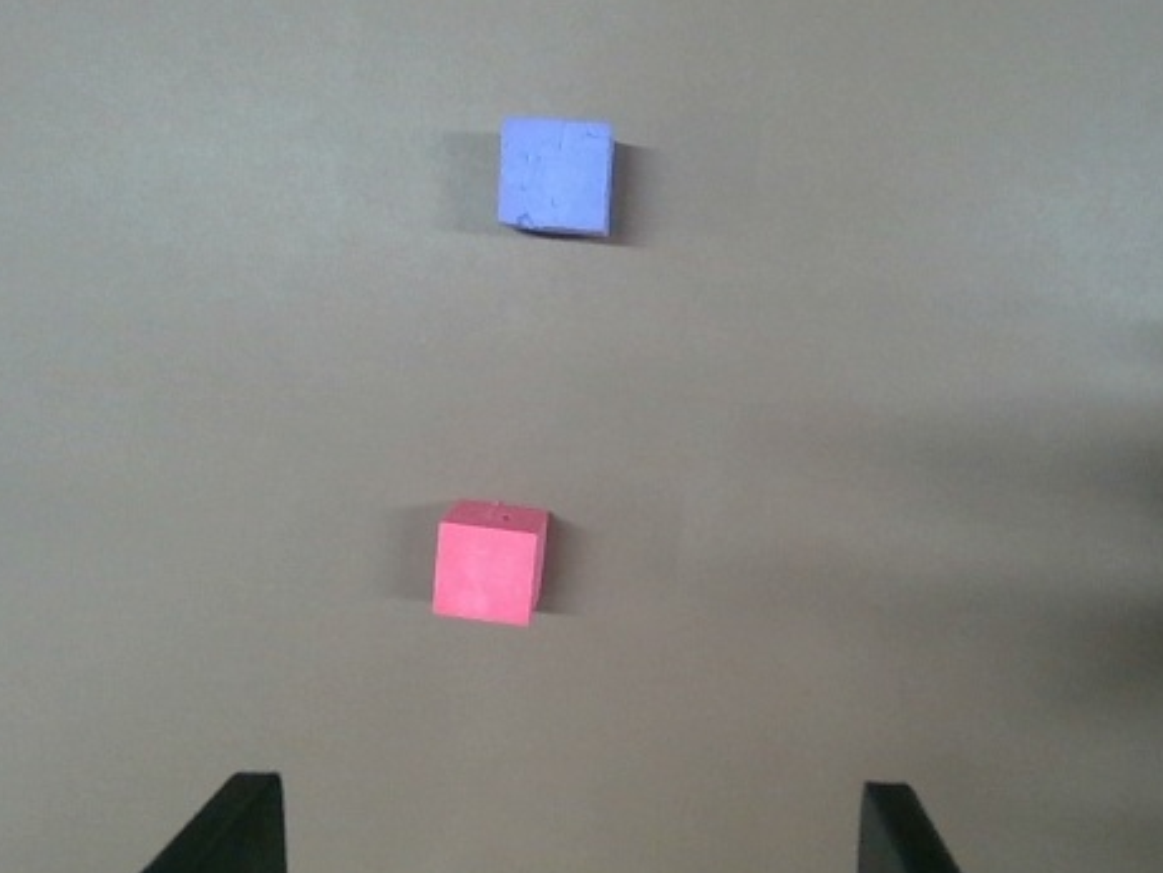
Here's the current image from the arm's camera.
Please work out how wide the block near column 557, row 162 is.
It's about 6.1 cm across.

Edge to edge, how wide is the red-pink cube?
6.4 cm or so.

